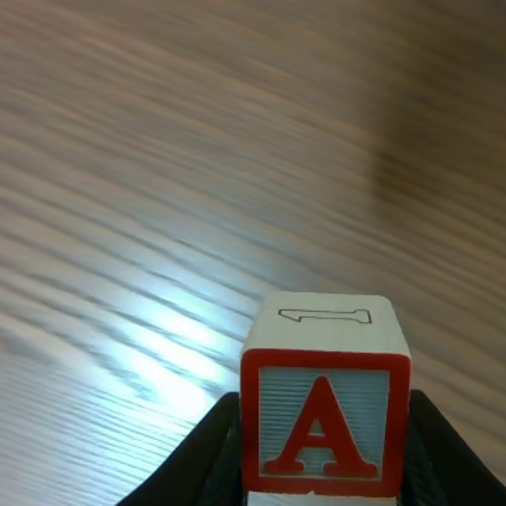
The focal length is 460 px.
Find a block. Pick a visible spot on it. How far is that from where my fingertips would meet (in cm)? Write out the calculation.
Where the fingertips would meet: pixel (313, 415), depth ≈ 9.5 cm
Block: pixel (325, 359), depth ≈ 7.9 cm
Forward = object depth − fingertip depth = 7.9 − 9.5 = -1.6 cm
Right of the fingertips ≈ 0.2 cm
Down from the fingertips ≈ -1.6 cm
Distance = √(forward² + right² + down²) = √((-1.6)² + 0.2² + (-1.6)²) = 2.3 cm
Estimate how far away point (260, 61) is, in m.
0.17
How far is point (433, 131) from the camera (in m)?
0.18
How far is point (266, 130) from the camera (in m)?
0.18
